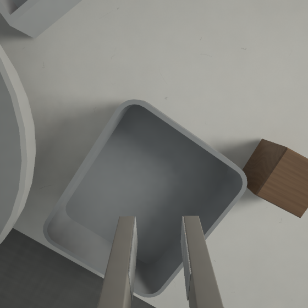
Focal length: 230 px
Operator: Estimate the camera's range to the block at pixel <279, 176>. Tell me briefly.
Robot: Close to 14.4cm.
Operator: Quick one: depth of the tray at pixel <145, 189>? Tell me briefly.
Robot: Approximately 18.1cm.
Operator: distance from camera to point <46, 210>? Tell me briefly.
Robot: I'd estimate 18.9cm.
Operator: Does point <53, 21> or point <275, 253> sit farther from the camera? Tell me briefly.
Robot: Point <275, 253>, I'd say.
Operator: What's the distance to point <124, 200> from the camera position? Tell me briefly.
Robot: Depth: 18.3cm.
Operator: Any idea how far the block at pixel <279, 176> is from the tray at pixel <145, 189>? Tell me briefly.
Robot: Around 9.3cm, point to point.
